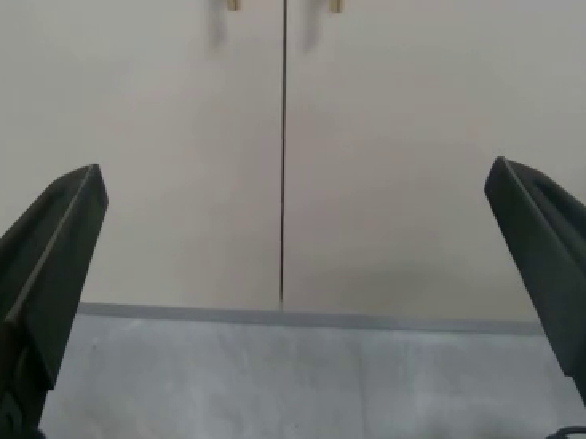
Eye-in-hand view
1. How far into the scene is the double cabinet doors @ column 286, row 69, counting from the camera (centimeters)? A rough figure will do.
The depth at the double cabinet doors @ column 286, row 69 is 45 cm.
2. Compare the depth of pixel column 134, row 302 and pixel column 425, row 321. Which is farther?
Of pixel column 134, row 302 and pixel column 425, row 321, the more remote from the camera is pixel column 425, row 321.
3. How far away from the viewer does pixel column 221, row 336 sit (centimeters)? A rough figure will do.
Looking through the camera, pixel column 221, row 336 is about 79 cm away.
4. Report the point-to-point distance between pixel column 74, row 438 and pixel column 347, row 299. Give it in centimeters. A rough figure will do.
The straight-line distance between pixel column 74, row 438 and pixel column 347, row 299 is 41 cm.
